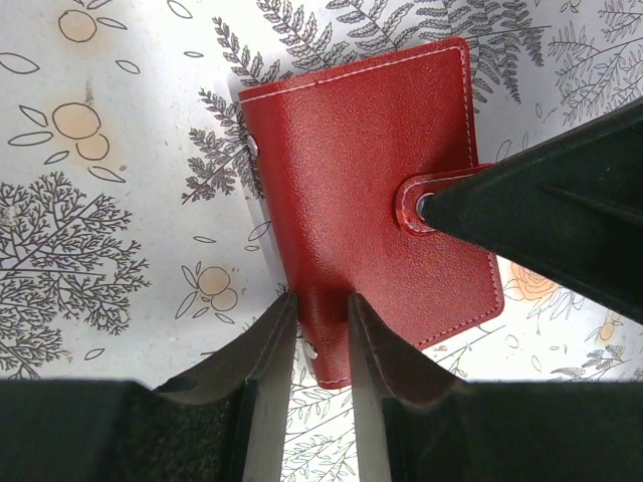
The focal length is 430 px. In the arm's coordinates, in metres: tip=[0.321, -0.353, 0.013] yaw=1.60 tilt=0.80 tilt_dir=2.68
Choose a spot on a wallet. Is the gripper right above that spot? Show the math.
Wallet: at (360, 126)
Going straight down, the gripper lands at: (322, 299)
Gap right in the image: about 0.009 m
Gap up in the image: about 0.058 m
Image right, in the arm's axes = (cos(yaw), sin(yaw)) = (cos(1.60), sin(1.60)) = (-0.029, 1.000)
Image up, in the arm's axes = (-sin(yaw), cos(yaw)) = (-1.000, -0.029)
Move = gap right * image right + gap up * image up = 0.009 * (-0.029, 1.000) + 0.058 * (-1.000, -0.029) = (-0.058, 0.007) m
Target = tip + move = (0.321, -0.353) + (-0.058, 0.007) = (0.263, -0.346) m
Distance to move = sqrt((-0.058)^2 + 0.007^2) = 0.058 m
Lined up (within 0.02 m)? 0.058 >= 0.02, so no
